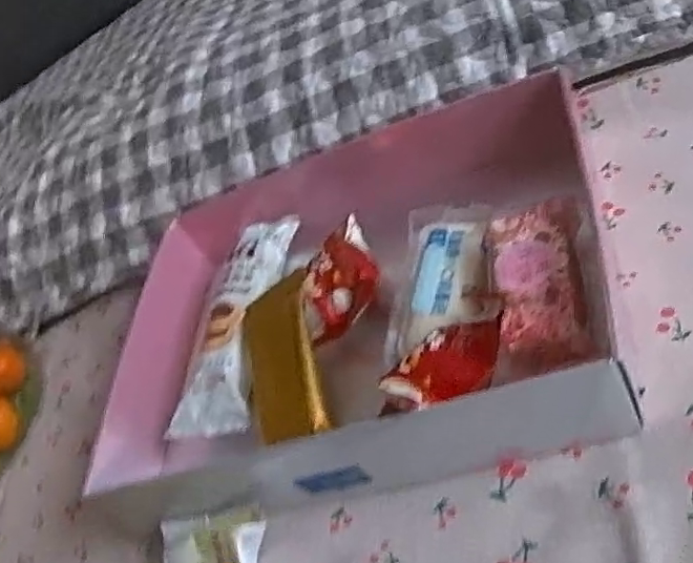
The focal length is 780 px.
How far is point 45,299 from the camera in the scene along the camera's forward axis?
55.9cm

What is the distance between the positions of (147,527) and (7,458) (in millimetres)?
201

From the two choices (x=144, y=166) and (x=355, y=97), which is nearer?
(x=355, y=97)

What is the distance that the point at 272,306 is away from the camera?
0.39m

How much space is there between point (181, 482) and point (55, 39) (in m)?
0.82

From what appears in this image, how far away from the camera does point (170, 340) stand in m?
0.45

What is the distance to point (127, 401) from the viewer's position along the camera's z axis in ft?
1.31

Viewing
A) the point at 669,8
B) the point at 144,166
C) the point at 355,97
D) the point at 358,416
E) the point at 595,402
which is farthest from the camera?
the point at 144,166

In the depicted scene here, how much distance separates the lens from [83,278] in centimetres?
53.7

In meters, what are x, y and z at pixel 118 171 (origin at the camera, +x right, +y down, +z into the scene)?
(-0.162, -0.080, 0.536)

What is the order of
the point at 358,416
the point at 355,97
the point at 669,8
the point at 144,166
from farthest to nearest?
the point at 144,166
the point at 355,97
the point at 669,8
the point at 358,416

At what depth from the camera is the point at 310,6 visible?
0.54 metres

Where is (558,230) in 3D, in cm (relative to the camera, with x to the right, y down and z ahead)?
(9.0, -2.3, 32.9)

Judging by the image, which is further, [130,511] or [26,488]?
[26,488]

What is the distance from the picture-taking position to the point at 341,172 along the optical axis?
44.7 centimetres

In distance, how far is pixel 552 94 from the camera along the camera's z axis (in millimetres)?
392

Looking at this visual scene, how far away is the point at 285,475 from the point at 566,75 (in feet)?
0.79

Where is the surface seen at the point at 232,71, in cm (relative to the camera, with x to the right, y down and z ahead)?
(-8.0, -14.6, 52.7)

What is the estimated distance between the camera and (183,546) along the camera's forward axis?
1.089 ft

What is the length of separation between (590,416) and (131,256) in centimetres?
34.5

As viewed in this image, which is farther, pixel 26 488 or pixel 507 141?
pixel 26 488

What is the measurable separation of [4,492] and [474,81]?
1.322 feet

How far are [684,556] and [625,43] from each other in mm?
284
